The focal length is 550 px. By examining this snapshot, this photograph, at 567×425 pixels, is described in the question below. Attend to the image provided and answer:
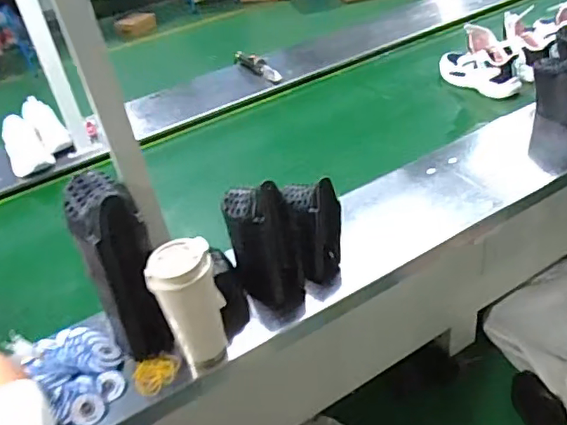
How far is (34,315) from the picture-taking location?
1021 mm

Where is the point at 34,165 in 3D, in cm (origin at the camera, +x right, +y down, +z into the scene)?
(-62.7, -11.8, 139.8)

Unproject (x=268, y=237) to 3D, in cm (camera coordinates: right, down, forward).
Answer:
(-2.3, 3.9, 85.2)

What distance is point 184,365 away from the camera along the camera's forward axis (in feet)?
2.742

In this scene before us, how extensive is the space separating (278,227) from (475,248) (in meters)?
0.763

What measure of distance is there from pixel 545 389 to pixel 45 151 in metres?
1.411

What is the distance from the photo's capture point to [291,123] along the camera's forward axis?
1340 millimetres

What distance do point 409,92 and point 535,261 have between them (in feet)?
1.972

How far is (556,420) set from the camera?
1.366m

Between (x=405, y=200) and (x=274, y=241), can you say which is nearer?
(x=274, y=241)

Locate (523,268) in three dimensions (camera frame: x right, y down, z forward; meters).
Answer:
(0.673, 0.159, 1.533)

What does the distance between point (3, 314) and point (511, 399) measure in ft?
4.052

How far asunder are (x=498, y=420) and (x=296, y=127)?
3.033ft

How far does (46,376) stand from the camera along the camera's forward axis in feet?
2.698

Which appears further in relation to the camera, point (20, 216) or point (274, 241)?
point (20, 216)

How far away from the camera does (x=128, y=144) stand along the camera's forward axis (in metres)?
0.782

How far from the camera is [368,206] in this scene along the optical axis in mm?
1069

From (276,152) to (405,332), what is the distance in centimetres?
62.2

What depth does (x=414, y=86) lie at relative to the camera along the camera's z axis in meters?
1.479

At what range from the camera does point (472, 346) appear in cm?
152.1

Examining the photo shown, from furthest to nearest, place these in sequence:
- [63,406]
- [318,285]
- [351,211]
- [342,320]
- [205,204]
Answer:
[342,320], [205,204], [351,211], [318,285], [63,406]

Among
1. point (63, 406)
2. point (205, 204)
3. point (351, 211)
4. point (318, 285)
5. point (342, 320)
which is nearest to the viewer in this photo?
point (63, 406)

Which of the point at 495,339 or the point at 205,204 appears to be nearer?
the point at 205,204
